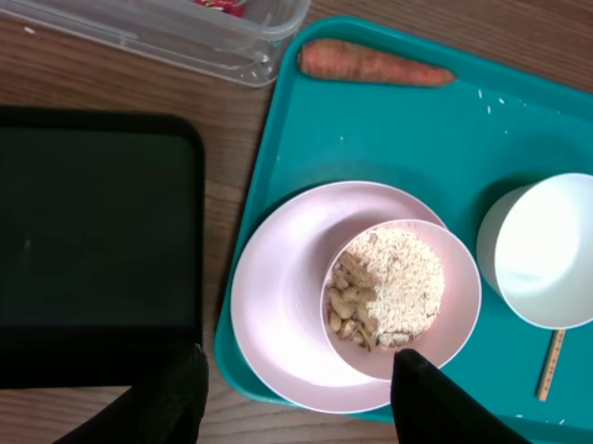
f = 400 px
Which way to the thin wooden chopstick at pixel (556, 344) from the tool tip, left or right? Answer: Right, judging by the image.
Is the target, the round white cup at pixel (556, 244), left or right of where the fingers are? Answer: The answer is right.
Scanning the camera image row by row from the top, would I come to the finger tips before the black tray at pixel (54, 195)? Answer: No.
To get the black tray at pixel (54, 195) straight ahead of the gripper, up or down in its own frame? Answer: In the end effector's frame, the vertical direction toward the black tray at pixel (54, 195) is down.
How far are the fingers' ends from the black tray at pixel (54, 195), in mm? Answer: 271 millimetres, roughly.
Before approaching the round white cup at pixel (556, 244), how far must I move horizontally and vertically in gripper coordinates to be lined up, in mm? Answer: It's 220 millimetres right and 95 millimetres down in the gripper's frame.
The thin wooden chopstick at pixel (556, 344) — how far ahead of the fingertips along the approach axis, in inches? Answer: Something like 8.0 inches.
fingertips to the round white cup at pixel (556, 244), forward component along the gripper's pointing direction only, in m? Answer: 0.229 metres forward.
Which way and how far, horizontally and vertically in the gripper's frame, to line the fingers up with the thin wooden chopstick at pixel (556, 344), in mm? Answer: Go 230 millimetres right and 183 millimetres down.
